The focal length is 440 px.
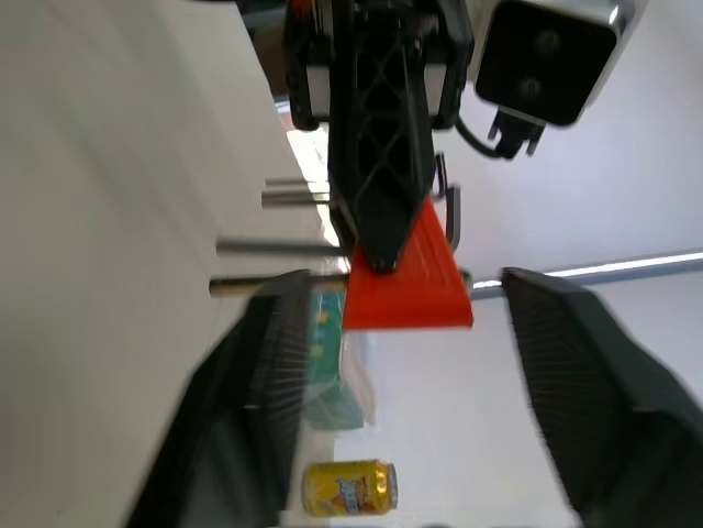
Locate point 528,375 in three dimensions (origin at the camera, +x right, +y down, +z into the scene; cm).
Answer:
(3.8, 2.3, 9.0)

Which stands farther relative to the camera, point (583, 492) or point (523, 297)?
point (523, 297)

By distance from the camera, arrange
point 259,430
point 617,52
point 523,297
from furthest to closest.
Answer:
point 617,52 → point 523,297 → point 259,430

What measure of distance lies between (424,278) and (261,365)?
5.6 cm

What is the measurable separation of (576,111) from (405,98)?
7.7 centimetres

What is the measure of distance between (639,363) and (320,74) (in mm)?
116

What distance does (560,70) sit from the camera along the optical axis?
0.149 metres

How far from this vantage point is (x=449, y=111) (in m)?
0.161

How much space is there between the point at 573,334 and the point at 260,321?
5.3cm

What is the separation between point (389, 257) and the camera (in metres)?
0.110

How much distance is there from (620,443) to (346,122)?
0.094m

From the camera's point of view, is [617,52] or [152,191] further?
[152,191]

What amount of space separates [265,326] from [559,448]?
0.056m

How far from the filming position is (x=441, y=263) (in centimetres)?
11.3

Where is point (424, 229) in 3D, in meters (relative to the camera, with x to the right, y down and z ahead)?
(0.021, -0.009, 0.117)

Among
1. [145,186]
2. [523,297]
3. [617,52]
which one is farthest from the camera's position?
[145,186]

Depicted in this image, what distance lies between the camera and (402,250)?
113mm

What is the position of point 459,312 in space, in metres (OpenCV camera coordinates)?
(0.027, 0.012, 0.103)

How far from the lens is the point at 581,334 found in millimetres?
70

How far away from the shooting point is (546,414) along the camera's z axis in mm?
80

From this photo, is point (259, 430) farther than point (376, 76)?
No

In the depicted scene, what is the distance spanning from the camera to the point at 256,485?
6.9 cm

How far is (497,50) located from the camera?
150mm
